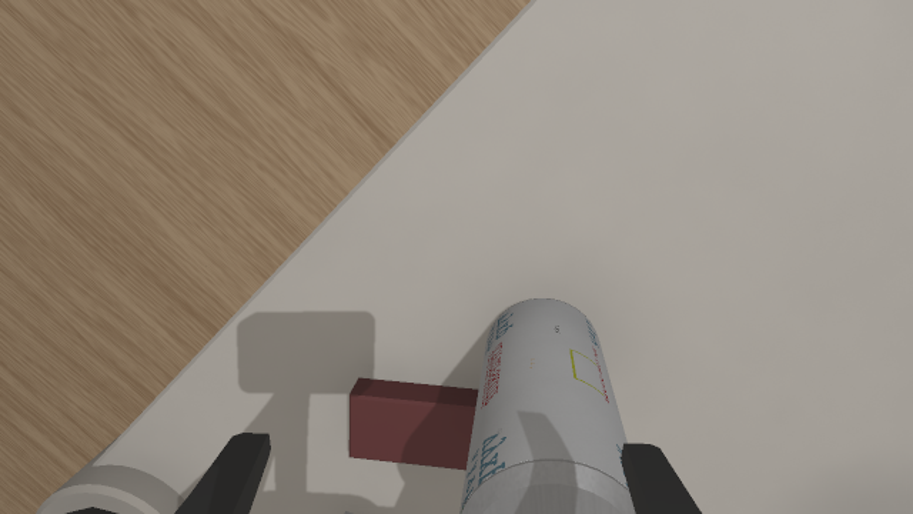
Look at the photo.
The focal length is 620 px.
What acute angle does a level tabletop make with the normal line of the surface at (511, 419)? About 0 degrees
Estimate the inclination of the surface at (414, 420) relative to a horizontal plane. About 0 degrees
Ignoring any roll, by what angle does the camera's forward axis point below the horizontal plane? About 73 degrees
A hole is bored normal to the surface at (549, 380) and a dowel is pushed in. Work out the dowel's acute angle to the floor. About 0 degrees
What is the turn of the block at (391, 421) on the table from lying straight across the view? About 3 degrees
